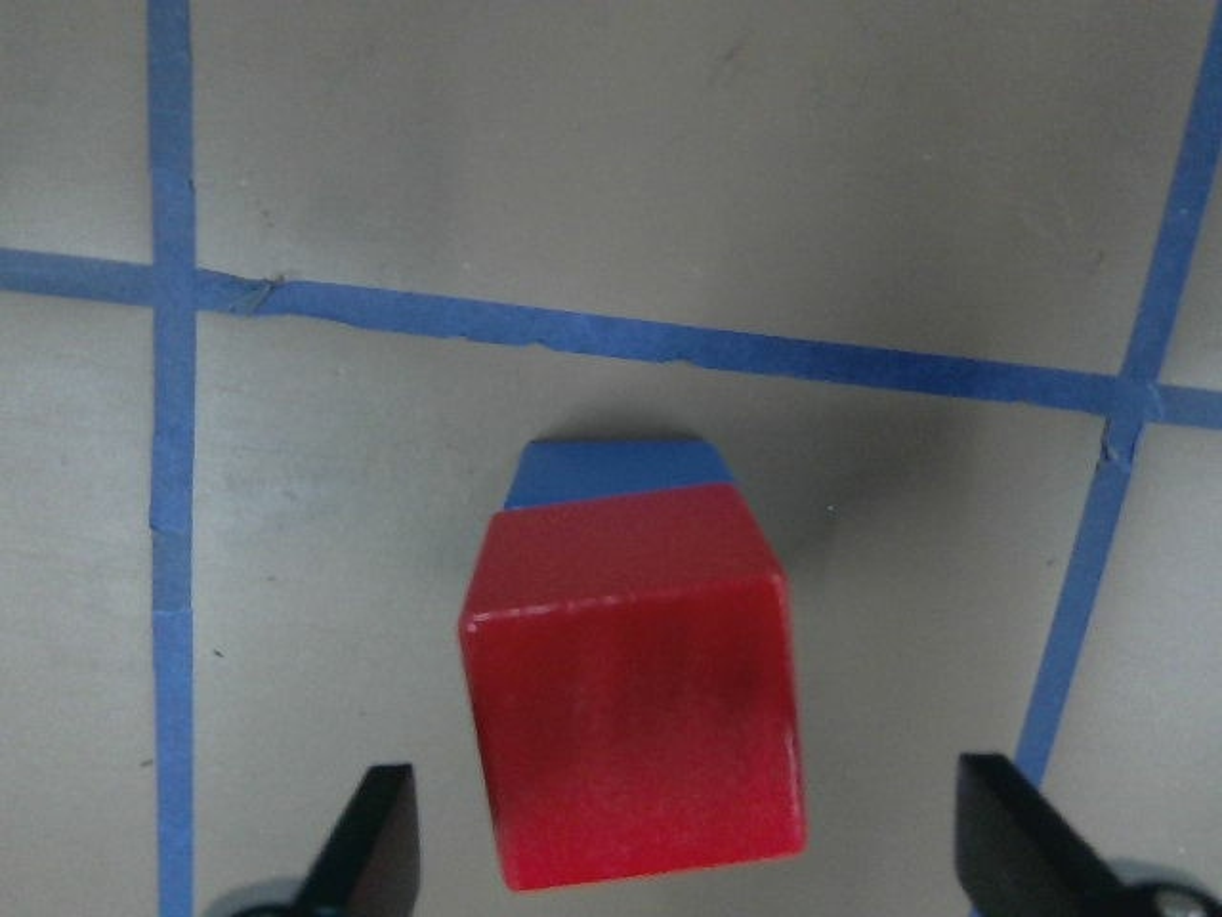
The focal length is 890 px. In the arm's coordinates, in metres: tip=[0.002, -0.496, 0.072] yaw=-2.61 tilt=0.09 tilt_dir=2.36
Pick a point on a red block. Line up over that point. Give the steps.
Red block: at (625, 625)
Spot straight below the gripper: (680, 778)
Offset right in the picture ≈ -0.010 m
Offset up in the picture ≈ 0.040 m
Picture right, in the arm's axes = (cos(yaw), sin(yaw)) = (cos(-2.61), sin(-2.61)) = (-0.862, -0.507)
Picture up, in the arm's axes = (-sin(yaw), cos(yaw)) = (0.507, -0.862)
Move = offset right · picture right + offset up · picture up = -0.010 · (-0.862, -0.507) + 0.040 · (0.507, -0.862) = (0.029, -0.029) m
New position = tip + move = (0.002, -0.496) + (0.029, -0.029) = (0.031, -0.525) m
Length of the move = √(0.029² + (-0.029)²) = 0.041 m
Lined up to begin with (within 0.02 m)? 0.041 ≥ 0.02, so no
